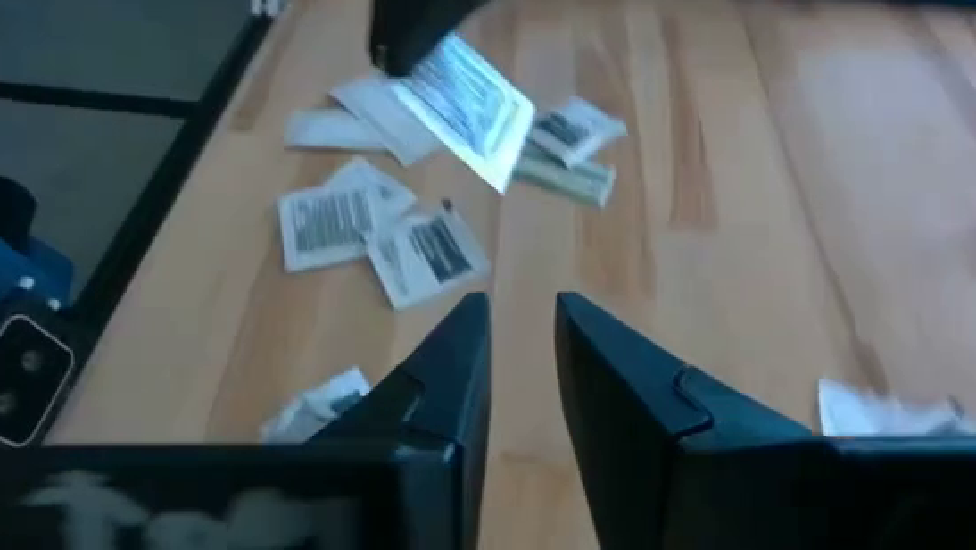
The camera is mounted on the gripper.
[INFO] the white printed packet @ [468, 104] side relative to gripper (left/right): Left
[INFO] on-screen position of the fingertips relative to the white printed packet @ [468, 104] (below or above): Below
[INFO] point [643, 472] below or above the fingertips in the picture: Below
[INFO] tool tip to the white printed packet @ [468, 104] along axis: 6.7 centimeters
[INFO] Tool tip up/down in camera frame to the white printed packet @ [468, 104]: Up
